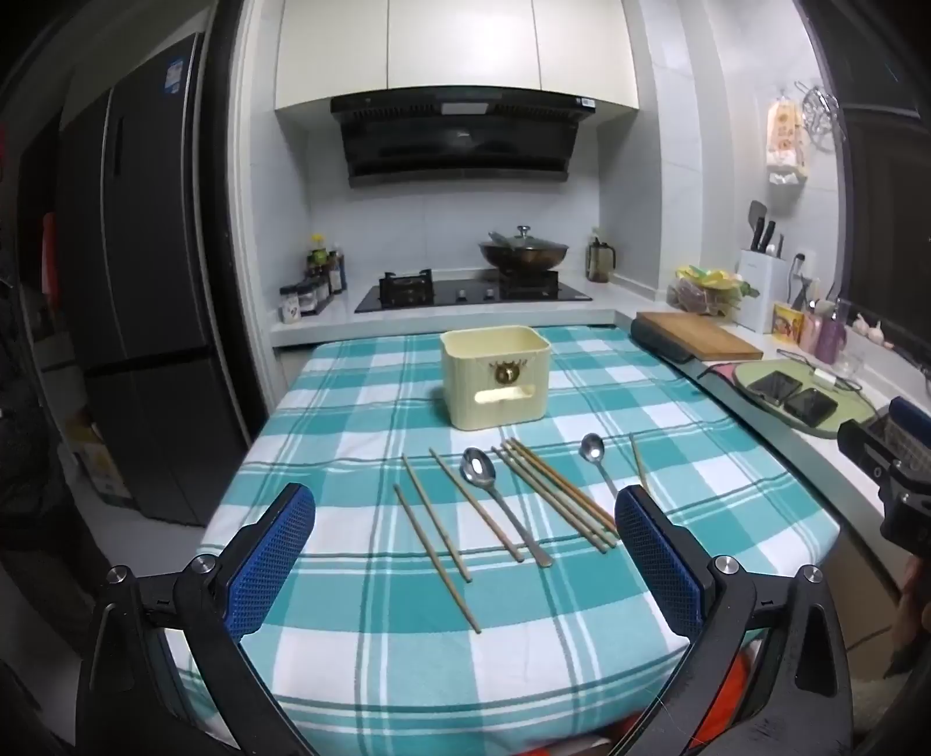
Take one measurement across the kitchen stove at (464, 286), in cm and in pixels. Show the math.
True size ≈ 69.5 cm
Edges: (368, 292), (560, 282)
Apparent size = √((560 - 368)² + (292 - 282)²) = 192 px
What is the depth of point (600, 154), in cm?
125.6
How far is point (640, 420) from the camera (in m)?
0.557
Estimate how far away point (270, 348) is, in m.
0.925
